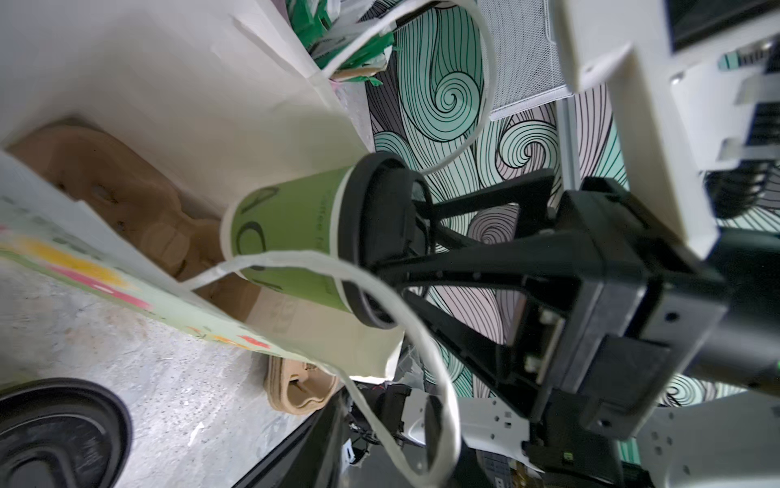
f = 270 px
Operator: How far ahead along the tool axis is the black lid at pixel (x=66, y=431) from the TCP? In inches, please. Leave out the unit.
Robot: 1.4
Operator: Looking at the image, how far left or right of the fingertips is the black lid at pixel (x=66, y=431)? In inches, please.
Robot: 7.1 left
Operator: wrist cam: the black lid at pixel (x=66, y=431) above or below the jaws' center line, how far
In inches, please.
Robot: 2.6 down
